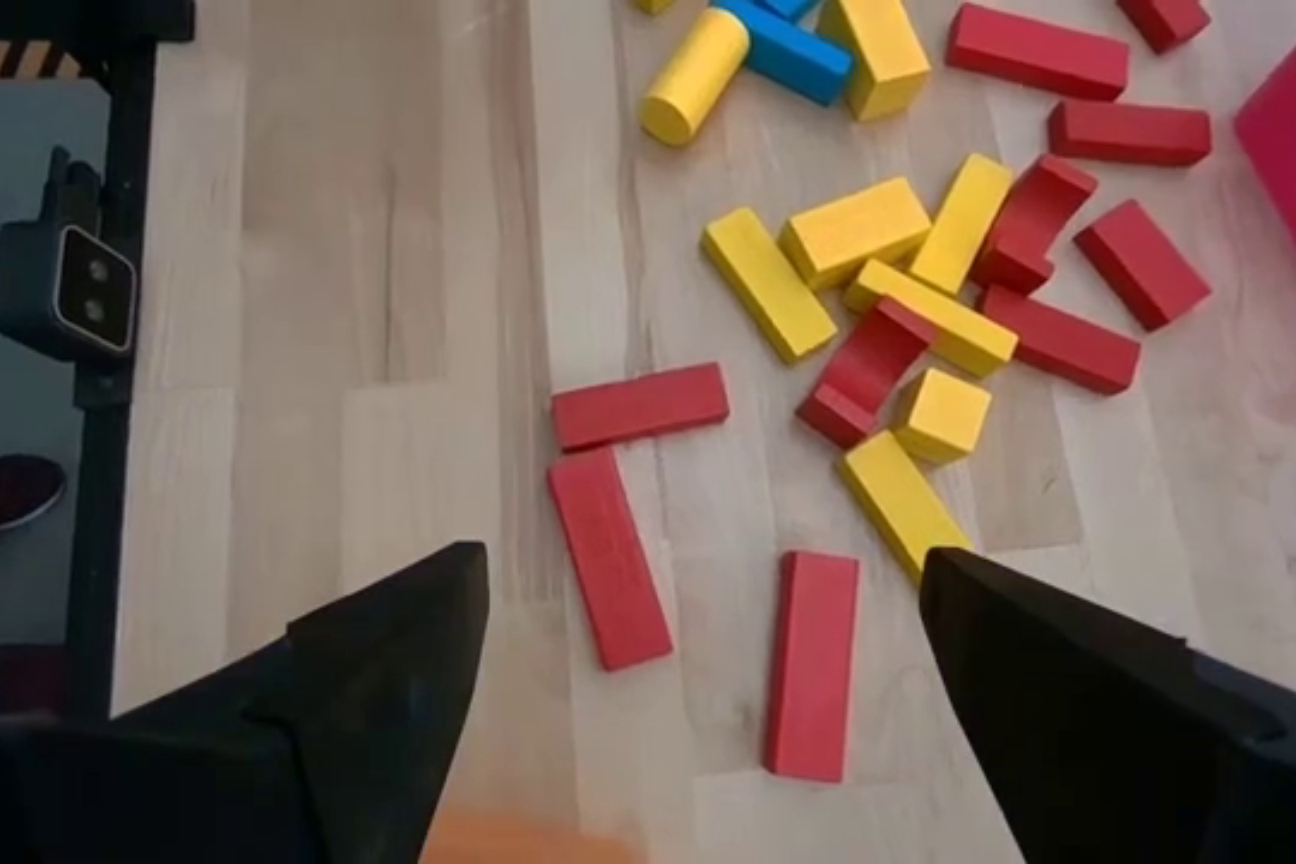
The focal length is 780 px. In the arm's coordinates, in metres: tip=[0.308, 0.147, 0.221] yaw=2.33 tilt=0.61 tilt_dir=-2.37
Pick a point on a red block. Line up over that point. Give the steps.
Red block: pixel (630, 632)
Going straight down, the gripper lands at: (668, 611)
Error right in the picture ≈ -0.015 m
Error up in the picture ≈ -0.009 m
Picture right, in the arm's axes = (cos(yaw), sin(yaw)) = (cos(2.33), sin(2.33)) = (-0.688, 0.725)
Picture up, in the arm's axes = (-sin(yaw), cos(yaw)) = (-0.725, -0.688)
Move = error right * picture right + error up * picture up = -0.015 * (-0.688, 0.725) + (-0.009) * (-0.725, -0.688) = (0.017, -0.005) m
Goal = tip + move = (0.308, 0.147) + (0.017, -0.005) = (0.325, 0.142) m
Distance to move = sqrt(0.017^2 + (-0.005)^2) = 0.018 m
Lined up before the move (within 0.02 m)? 0.018 < 0.02, so yes
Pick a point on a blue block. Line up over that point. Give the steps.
Blue block: pixel (795, 58)
Going straight down, the gripper lands at: (668, 611)
Error right in the picture ≈ 0.062 m
Error up in the picture ≈ 0.261 m
Picture right, in the arm's axes = (cos(yaw), sin(yaw)) = (cos(2.33), sin(2.33)) = (-0.688, 0.725)
Picture up, in the arm's axes = (-sin(yaw), cos(yaw)) = (-0.725, -0.688)
Move = error right * picture right + error up * picture up = 0.062 * (-0.688, 0.725) + 0.261 * (-0.725, -0.688) = (-0.232, -0.135) m
Goal = tip + move = (0.308, 0.147) + (-0.232, -0.135) = (0.076, 0.012) m
Distance to move = sqrt((-0.232)^2 + (-0.135)^2) = 0.268 m
Lined up before the move (within 0.02 m)? 0.268 >= 0.02, so no
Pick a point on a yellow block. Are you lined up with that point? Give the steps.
Yellow block: pixel (778, 301)
Going straight down, the gripper lands at: (668, 611)
Error right in the picture ≈ 0.050 m
Error up in the picture ≈ 0.137 m
Picture right, in the arm's axes = (cos(yaw), sin(yaw)) = (cos(2.33), sin(2.33)) = (-0.688, 0.725)
Picture up, in the arm's axes = (-sin(yaw), cos(yaw)) = (-0.725, -0.688)
Move = error right * picture right + error up * picture up = 0.050 * (-0.688, 0.725) + 0.137 * (-0.725, -0.688) = (-0.134, -0.058) m
Goal = tip + move = (0.308, 0.147) + (-0.134, -0.058) = (0.174, 0.089) m
Distance to move = sqrt((-0.134)^2 + (-0.058)^2) = 0.146 m
Lined up (within 0.02 m)? 0.146 >= 0.02, so no
